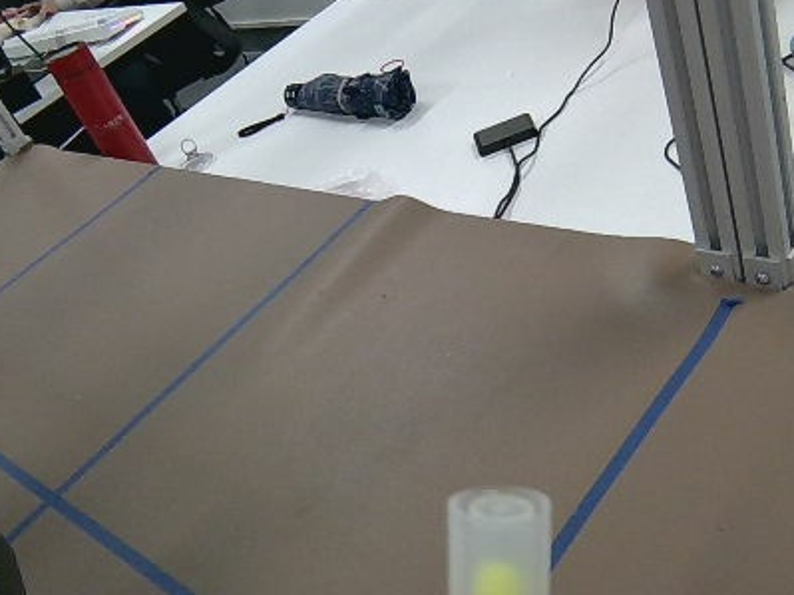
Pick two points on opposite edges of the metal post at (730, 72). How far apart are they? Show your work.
Real span ≈ 6.5 cm
Opposite edges: (663, 81), (779, 66)
Apparent span = sqrt((779 - 663)^2 + (81 - 66)^2) = 117 px
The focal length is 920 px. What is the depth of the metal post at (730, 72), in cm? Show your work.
Depth = focal length * real span / apparent span = 920 * 6.5 / 117 = 51.1 cm
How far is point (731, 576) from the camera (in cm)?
46.7
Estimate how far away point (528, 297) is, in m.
0.698
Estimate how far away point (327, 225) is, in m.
0.894
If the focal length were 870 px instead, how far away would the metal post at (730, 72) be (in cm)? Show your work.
Depth = focal length * real span / apparent span = 870 * 6.5 / 117 = 48.3 cm
